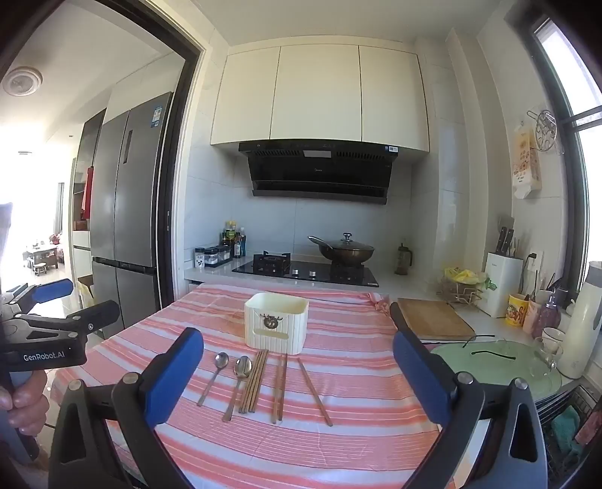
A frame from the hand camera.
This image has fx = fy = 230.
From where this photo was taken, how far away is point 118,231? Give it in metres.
Somewhere near 1.130 metres.

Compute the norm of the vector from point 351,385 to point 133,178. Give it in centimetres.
~146.7 centimetres

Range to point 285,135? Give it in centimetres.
About 111.7 centimetres from the camera.

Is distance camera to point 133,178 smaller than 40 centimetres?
No

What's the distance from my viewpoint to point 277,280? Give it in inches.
The camera is 41.9 inches from point 277,280.

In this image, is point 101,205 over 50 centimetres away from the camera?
Yes

